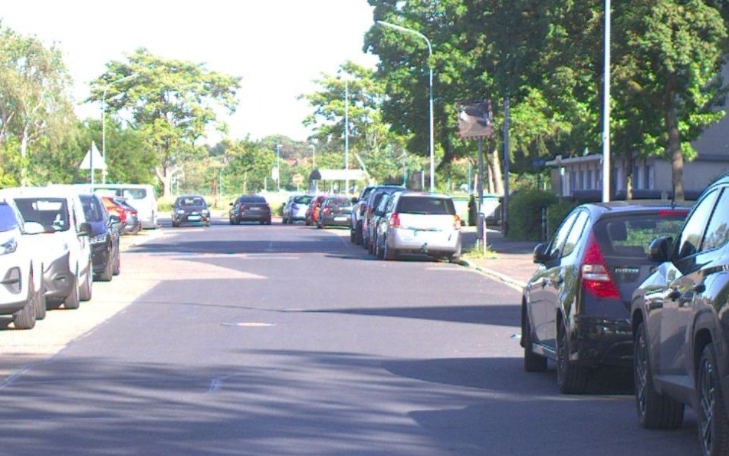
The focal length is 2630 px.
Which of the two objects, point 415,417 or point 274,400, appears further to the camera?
point 274,400

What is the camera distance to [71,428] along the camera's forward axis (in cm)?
1803

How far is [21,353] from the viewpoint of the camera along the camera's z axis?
90.8ft

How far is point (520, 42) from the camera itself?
60186 millimetres

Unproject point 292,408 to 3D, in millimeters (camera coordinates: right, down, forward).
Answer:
(-533, 1321, 19450)

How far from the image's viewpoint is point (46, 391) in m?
21.2

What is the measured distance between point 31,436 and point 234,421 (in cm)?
163

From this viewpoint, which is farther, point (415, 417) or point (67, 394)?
point (67, 394)

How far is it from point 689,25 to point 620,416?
132ft

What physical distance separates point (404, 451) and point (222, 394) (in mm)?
4927

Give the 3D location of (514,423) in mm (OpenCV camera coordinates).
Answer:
(1040, 1346, 18253)

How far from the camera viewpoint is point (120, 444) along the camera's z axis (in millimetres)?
16673

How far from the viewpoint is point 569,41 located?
59.3 meters

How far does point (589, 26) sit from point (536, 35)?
134 cm

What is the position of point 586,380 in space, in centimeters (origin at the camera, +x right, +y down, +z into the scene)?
(171, 116, 2027)

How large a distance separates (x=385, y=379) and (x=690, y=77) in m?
47.7

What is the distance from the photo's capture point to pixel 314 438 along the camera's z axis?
17.1 m

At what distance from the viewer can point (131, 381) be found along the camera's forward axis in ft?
72.9

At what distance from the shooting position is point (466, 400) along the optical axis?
20.3 meters

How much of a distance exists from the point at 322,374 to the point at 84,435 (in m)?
5.96
